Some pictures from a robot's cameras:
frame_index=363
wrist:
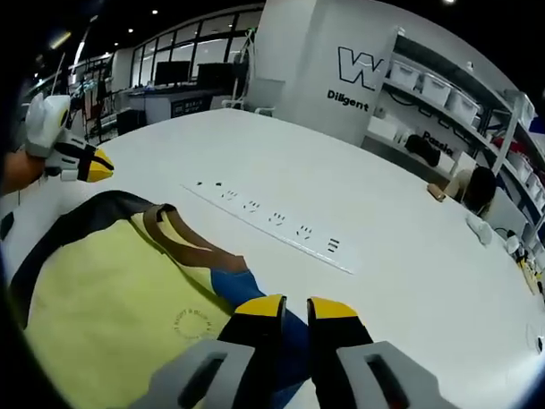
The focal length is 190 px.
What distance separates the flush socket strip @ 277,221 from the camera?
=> roughly 25.8 centimetres
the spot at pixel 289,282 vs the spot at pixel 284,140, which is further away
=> the spot at pixel 284,140
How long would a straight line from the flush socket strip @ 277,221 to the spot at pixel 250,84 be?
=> roughly 220.7 centimetres
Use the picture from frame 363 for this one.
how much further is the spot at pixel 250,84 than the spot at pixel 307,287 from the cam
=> roughly 172.3 centimetres
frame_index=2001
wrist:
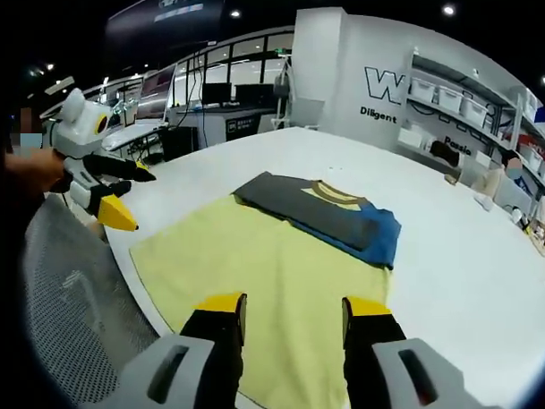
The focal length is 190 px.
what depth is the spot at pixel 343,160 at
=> roughly 65.7 centimetres
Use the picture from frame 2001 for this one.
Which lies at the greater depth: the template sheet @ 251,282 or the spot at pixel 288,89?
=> the spot at pixel 288,89
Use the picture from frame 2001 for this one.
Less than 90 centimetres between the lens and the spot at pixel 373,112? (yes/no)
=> no
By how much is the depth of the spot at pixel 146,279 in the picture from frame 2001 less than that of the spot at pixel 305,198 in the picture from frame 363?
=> 10.4 centimetres
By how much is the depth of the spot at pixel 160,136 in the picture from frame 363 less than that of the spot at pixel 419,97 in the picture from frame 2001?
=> 81.8 centimetres
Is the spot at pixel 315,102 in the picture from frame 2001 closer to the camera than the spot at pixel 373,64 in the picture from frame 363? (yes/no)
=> no
